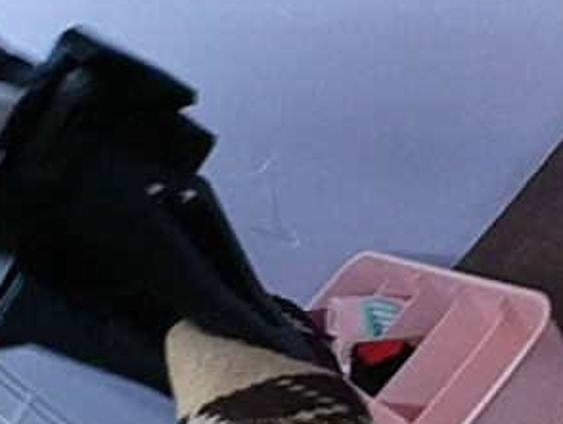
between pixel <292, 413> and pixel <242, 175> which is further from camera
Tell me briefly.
The more distant is pixel <242, 175>.

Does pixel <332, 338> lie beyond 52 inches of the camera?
no

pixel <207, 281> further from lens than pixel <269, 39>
no

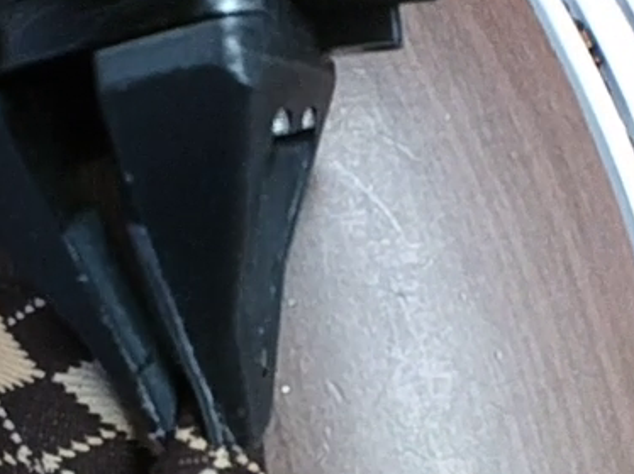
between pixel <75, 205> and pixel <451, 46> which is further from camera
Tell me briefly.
The more distant is pixel <451, 46>.

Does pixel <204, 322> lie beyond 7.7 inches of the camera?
no

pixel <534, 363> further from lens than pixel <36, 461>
yes

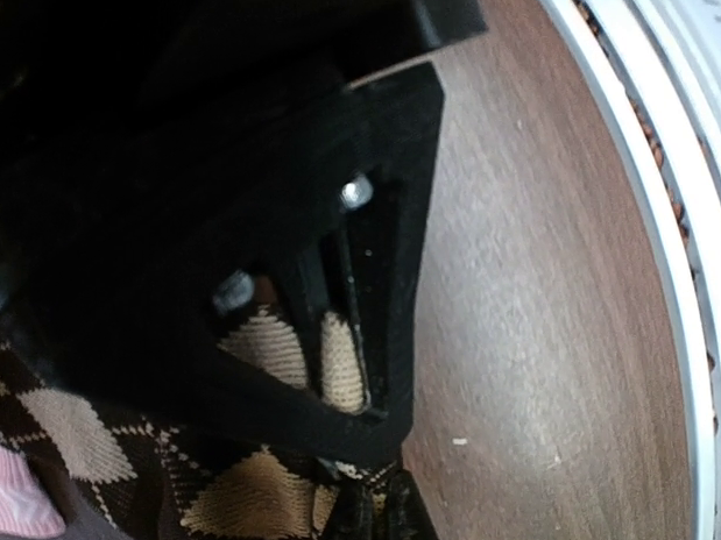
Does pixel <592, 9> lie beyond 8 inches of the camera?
no

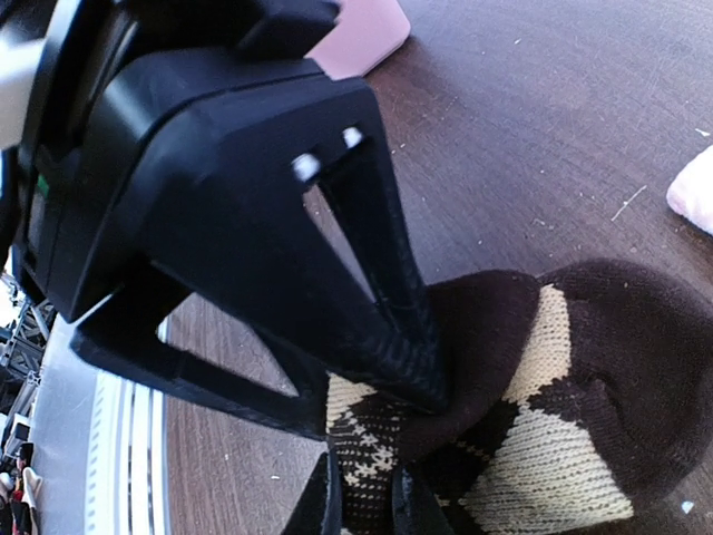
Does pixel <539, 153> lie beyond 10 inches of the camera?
no

